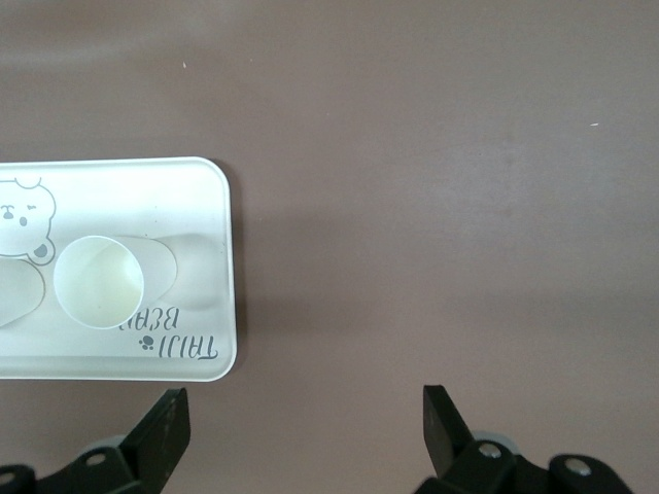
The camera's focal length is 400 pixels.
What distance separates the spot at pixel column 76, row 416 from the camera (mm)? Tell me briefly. Looks like 425mm.
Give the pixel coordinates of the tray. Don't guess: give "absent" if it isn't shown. column 222, row 268
